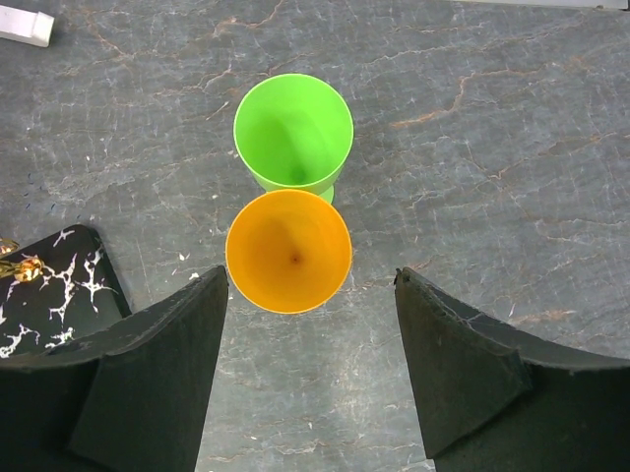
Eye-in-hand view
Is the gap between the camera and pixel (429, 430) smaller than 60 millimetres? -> No
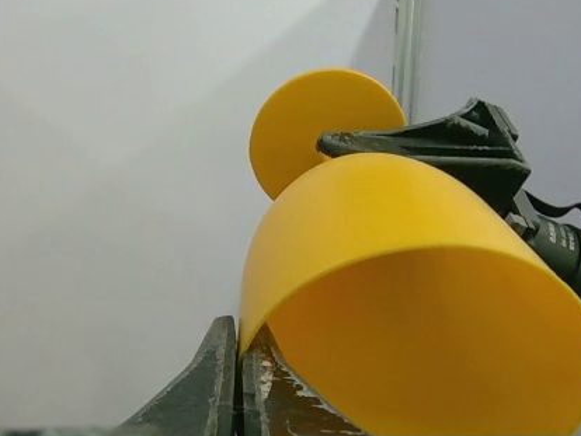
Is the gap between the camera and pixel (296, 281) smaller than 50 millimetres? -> No
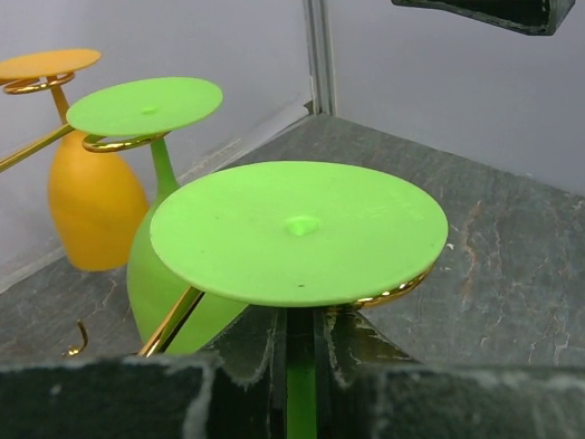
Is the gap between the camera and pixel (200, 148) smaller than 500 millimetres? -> No
